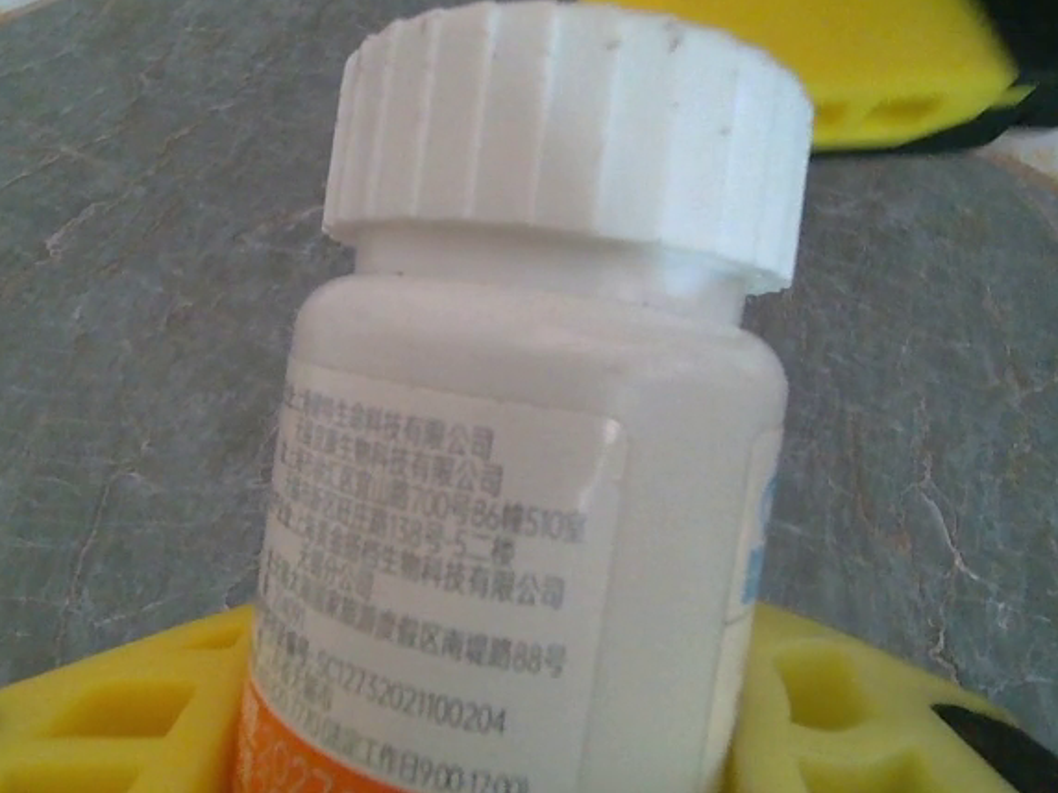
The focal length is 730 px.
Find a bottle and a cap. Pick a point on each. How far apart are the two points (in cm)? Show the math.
Bottle: at (529, 440), depth ≈ 5.3 cm
Cap: at (581, 121), depth ≈ 5.5 cm
Offset in the image plane ≈ 2.4 cm
Depth offset = 5.5 - 5.3 = 0.2 cm
Total distance = √(offset in the image plane² + depth offset²) = √(2.4² + 0.2²) = 2.4 cm
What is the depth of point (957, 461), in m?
0.35
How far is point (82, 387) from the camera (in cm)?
29.0
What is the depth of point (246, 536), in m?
0.27
